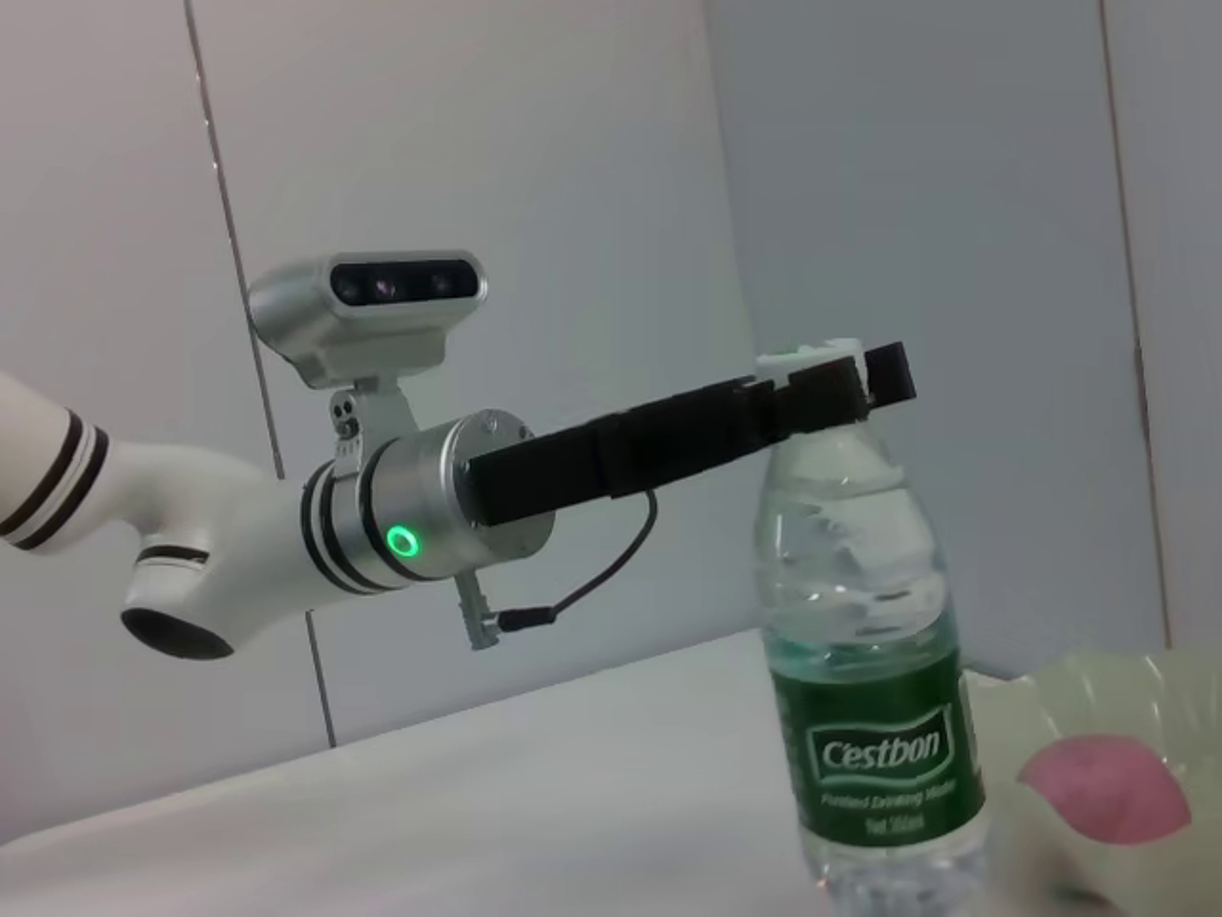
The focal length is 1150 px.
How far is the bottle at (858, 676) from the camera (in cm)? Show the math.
Physical size ≈ 5.8 cm
Opposite edges: (775, 692), (959, 658)
Size in the image = √((959 - 775)² + (692 - 658)²) = 187 px
Distance from the camera = focal length × physical size / size in the image = 1150 × 5.8 / 187 = 35.7 cm
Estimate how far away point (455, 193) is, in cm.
85.4
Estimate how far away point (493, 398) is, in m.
0.87
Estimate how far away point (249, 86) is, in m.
0.79
